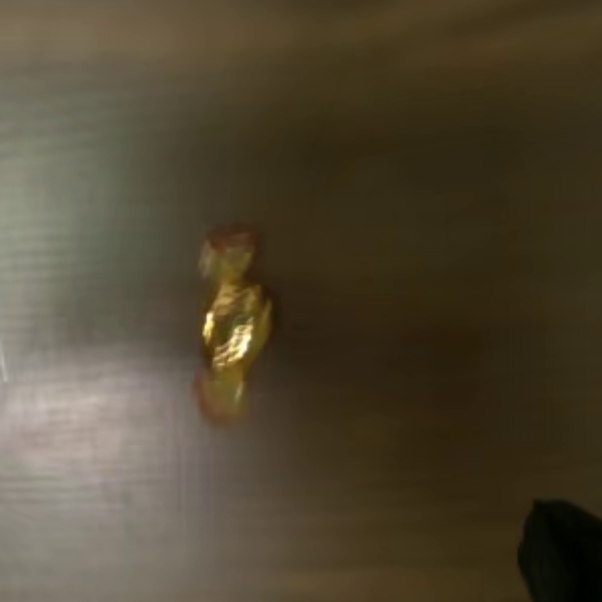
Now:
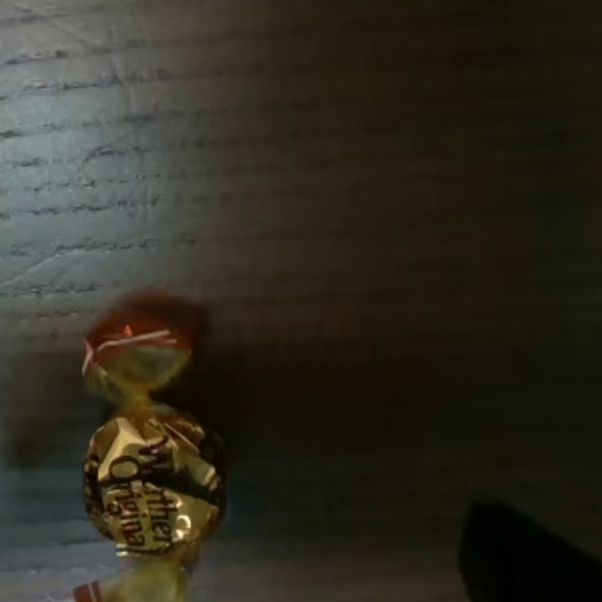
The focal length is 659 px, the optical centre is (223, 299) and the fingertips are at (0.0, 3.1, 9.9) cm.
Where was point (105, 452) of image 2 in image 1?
[213, 301]
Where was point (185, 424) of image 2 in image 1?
[252, 288]
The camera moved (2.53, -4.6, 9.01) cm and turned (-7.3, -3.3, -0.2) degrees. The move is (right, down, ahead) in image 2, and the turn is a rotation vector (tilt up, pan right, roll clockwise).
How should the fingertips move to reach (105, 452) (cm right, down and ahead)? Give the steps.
Same point in image 1: (213, 301)
Lens distortion: small
Without the rotation = (213, 301) rotated by (7.3, 3.3, 0.2) degrees = (251, 217)
Shift in y = 217 - 452 = -235 px
Pixels from centre = 217 - 299 = -82 px
Depth = (focal length * move down - pixels from centre * move ahead) / shift = (659 * (-4.6) - (-82) * 9.01) / (-235) = (-3031.4 - (-738.82)) / (-235) = -2292.58 / (-235) = 9.8 cm
Right of the camera = (x - centre x) * depth / focal length = (105 - 223) * 9.8 / 659 = -1.8 cm
Down from the camera = (y - centre y) * depth / focal length = (452 - 299) * 9.8 / 659 = 2.3 cm
Offset = (right, down, depth) - fingertips = (-1.8, 2.3, 9.8) - (0.0, 3.1, 9.9) = (-1.8, -0.8, -0.1) cm
Between the fingers? yes
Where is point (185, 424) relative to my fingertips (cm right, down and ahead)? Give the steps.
Same point in image 1: (252, 288)
Lens distortion: small
Without the rotation = (252, 288) rotated by (7.3, 3.3, 0.2) degrees = (291, 203)
Shift in y = 203 - 424 = -221 px
Pixels from centre = 203 - 299 = -96 px
Depth = (focal length * move down - pixels from centre * move ahead) / shift = (659 * (-4.6) - (-96) * 9.01) / (-221) = (-3031.4 - (-864.96)) / (-221) = -2166.44 / (-221) = 9.8 cm
Right of the camera = (x - centre x) * depth / focal length = (185 - 223) * 9.8 / 659 = -0.6 cm
Down from the camera = (y - centre y) * depth / focal length = (424 - 299) * 9.8 / 659 = 1.9 cm
Offset = (right, down, depth) - fingertips = (-0.6, 1.9, 9.8) - (0.0, 3.1, 9.9) = (-0.6, -1.2, -0.1) cm
Between the fingers? maybe
